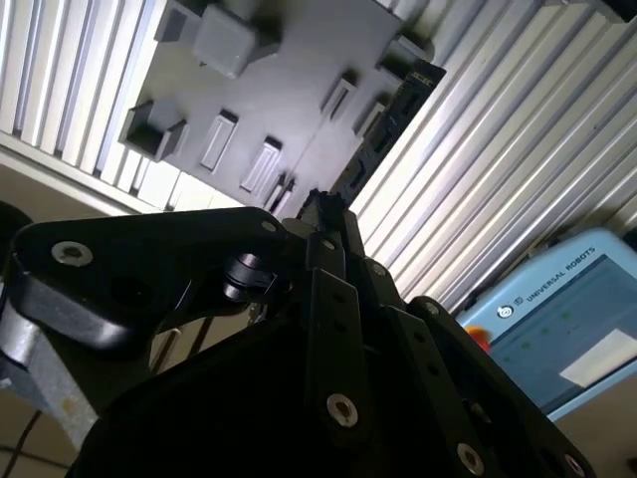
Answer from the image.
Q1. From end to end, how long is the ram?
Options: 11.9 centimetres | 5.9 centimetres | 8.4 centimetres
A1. 5.9 centimetres

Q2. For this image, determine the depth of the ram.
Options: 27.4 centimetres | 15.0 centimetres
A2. 15.0 centimetres

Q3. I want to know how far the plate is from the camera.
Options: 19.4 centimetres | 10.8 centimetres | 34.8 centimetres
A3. 34.8 centimetres

